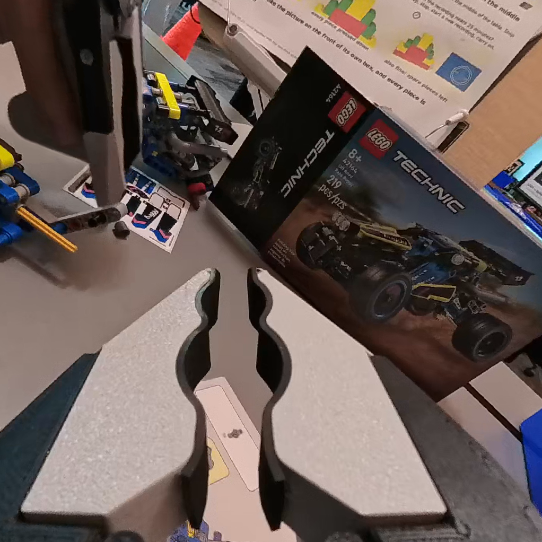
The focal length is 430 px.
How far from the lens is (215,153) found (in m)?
0.358

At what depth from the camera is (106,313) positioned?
21.5 centimetres

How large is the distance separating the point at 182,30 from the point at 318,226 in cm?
341.6

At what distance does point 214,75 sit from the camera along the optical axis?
13.202ft

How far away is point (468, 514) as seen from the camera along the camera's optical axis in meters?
0.063

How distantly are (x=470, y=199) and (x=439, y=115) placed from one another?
0.460 ft

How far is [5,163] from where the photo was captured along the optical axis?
181 mm

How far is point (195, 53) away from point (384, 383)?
4.606 m

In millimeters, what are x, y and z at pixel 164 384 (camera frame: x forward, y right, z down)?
(83, -22, 23)

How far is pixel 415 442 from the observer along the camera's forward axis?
0.244 feet

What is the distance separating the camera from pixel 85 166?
30.4 centimetres

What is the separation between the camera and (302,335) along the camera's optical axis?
0.330 ft

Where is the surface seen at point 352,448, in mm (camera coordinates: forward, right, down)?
(72, 13, 31)

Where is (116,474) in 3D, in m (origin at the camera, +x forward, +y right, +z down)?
(0.064, -0.025, 0.033)

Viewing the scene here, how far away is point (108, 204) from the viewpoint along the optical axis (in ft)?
0.822
